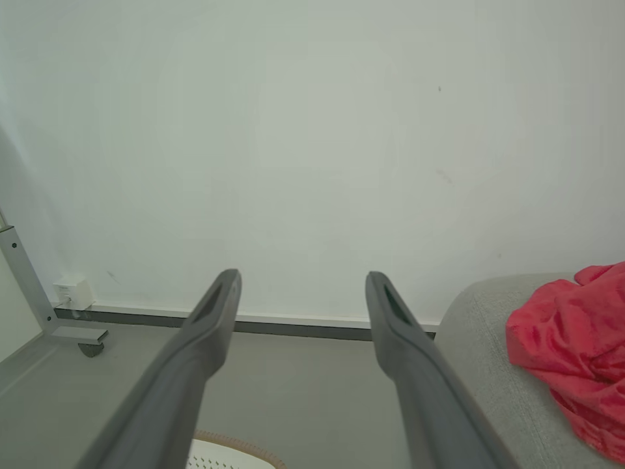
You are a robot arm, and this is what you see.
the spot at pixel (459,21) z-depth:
54.9 centimetres
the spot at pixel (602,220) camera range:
61.9 centimetres
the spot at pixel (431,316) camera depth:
77.4 centimetres
